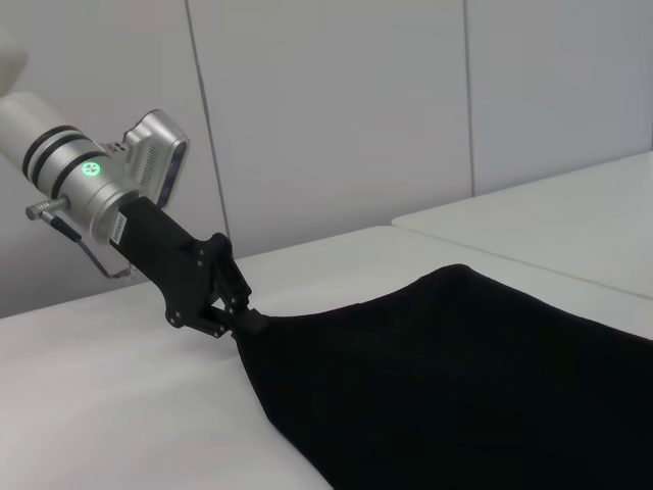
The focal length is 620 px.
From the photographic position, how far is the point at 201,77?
783mm

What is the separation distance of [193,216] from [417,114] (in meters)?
0.36

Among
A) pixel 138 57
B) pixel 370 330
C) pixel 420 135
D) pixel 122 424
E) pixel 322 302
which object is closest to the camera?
pixel 122 424

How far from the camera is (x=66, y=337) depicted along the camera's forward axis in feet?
1.99

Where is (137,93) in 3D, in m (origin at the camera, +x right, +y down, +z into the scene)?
(-0.238, -0.187, 0.758)

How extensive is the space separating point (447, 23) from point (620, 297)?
520 millimetres

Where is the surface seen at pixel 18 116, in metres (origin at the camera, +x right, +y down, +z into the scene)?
(-0.252, -0.104, 0.502)

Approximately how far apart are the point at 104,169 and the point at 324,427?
0.28 metres

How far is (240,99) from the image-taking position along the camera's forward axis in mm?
808

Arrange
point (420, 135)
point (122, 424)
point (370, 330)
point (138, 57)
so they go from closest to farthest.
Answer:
point (122, 424) → point (370, 330) → point (138, 57) → point (420, 135)

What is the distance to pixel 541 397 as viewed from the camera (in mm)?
397

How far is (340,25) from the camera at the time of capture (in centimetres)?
83.6

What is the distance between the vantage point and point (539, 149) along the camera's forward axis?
102.6cm

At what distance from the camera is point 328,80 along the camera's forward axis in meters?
0.85

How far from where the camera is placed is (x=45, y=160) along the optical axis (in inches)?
19.59

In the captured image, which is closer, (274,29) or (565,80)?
(274,29)

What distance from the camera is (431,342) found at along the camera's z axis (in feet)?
1.61

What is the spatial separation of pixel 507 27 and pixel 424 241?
39.2 cm

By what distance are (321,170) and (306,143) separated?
1.79 inches

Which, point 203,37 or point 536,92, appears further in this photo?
point 536,92

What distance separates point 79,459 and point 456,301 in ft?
1.09

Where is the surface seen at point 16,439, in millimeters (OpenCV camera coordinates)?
(-218, 133, 430)

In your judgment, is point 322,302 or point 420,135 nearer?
point 322,302
